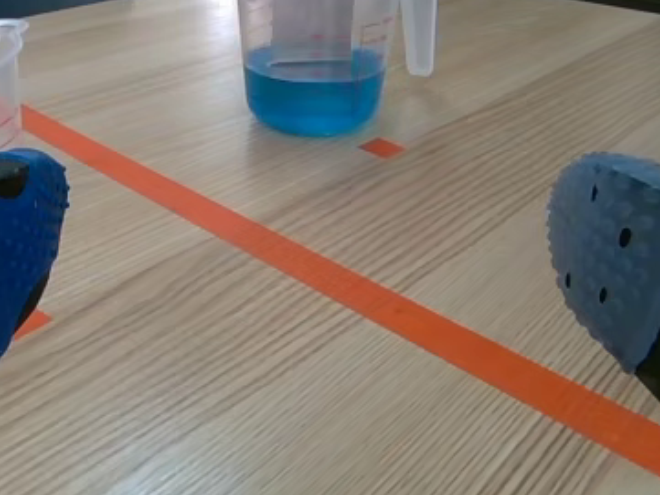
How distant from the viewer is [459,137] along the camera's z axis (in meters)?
0.408

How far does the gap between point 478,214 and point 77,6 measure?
514 millimetres

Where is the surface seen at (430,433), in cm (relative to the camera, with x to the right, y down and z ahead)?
(2.8, 5.3, 21.6)

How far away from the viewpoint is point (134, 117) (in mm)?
409

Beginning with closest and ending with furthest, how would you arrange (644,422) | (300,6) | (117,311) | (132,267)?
(644,422)
(117,311)
(132,267)
(300,6)

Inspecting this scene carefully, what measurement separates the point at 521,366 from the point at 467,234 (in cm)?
8.4

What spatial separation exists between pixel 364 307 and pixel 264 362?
48 millimetres

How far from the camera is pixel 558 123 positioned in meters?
0.435

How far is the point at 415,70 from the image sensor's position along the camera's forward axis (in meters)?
0.471

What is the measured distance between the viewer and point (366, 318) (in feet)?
0.856

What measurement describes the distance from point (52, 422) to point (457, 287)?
154 mm

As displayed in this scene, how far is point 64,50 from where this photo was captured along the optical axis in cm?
51.8

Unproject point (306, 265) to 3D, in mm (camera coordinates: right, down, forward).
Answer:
(-10, 7, 288)

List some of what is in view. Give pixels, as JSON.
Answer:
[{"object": "beaker", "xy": [317, 37]}]

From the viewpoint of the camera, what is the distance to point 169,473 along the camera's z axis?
195mm

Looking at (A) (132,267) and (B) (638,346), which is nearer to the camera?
(B) (638,346)

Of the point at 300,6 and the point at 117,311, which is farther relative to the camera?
the point at 300,6

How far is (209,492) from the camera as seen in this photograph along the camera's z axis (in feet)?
0.628
